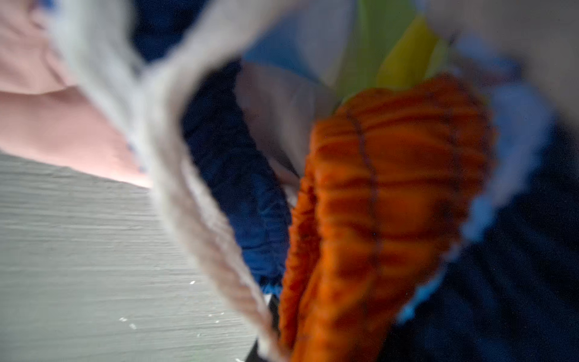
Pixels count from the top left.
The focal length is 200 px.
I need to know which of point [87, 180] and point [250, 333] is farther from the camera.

point [250, 333]

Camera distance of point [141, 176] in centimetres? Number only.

10.6

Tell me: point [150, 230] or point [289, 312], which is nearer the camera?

point [289, 312]

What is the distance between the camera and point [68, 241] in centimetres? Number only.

14.1

